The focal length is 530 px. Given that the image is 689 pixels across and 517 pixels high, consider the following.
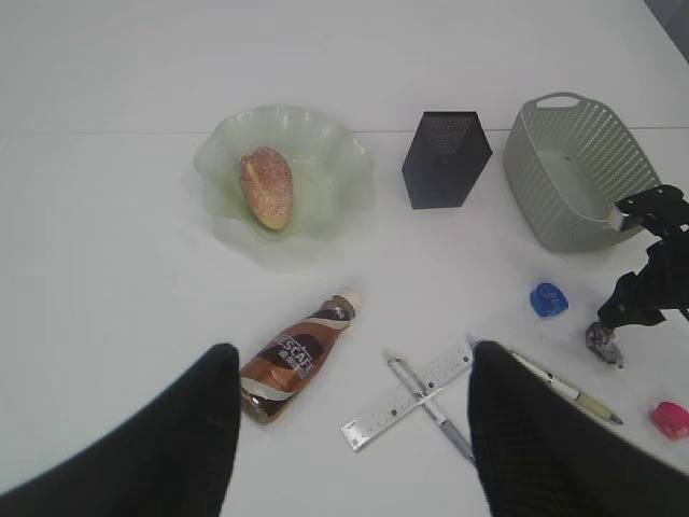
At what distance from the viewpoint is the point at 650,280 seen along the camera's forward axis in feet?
1.702

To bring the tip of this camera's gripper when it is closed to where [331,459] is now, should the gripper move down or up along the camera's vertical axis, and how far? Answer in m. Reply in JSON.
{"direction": "down", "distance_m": 0.182}

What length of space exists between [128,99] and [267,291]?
0.347 metres

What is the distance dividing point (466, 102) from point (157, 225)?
1.652 ft

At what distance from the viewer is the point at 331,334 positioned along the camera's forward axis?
1.788 feet

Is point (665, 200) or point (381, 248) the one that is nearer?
point (665, 200)

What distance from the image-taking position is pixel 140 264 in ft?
1.971

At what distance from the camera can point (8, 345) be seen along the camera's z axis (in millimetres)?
531

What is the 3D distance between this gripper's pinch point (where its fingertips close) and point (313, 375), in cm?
42.2

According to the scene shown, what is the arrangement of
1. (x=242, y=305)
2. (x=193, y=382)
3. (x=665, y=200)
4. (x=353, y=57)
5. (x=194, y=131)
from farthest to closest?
(x=353, y=57) → (x=194, y=131) → (x=242, y=305) → (x=665, y=200) → (x=193, y=382)

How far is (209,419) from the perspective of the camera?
0.096 m

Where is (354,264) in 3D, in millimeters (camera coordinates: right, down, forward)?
(11, 28, 645)

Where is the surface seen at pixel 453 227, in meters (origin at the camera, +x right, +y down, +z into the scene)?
(0.143, -0.018, 0.701)

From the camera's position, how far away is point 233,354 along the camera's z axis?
11.1 centimetres

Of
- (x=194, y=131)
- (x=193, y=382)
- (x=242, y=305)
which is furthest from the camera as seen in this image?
(x=194, y=131)

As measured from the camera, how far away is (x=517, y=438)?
0.299ft

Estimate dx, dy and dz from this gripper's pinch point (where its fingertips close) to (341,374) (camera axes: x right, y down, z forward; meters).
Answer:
(-0.007, 0.111, 0.449)

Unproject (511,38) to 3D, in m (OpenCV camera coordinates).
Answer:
(0.294, -0.360, 0.947)

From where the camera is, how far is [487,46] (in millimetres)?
922

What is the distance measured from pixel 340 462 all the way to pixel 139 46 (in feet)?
2.106

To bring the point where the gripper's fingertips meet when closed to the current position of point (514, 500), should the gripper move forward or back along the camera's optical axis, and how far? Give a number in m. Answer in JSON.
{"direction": "back", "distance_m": 0.027}

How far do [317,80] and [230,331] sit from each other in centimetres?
42.3

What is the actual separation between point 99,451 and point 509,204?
717 mm

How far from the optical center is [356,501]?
506 mm

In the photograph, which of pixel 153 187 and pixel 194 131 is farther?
pixel 194 131

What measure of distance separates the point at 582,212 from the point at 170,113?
0.593 m

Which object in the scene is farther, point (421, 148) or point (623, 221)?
point (421, 148)
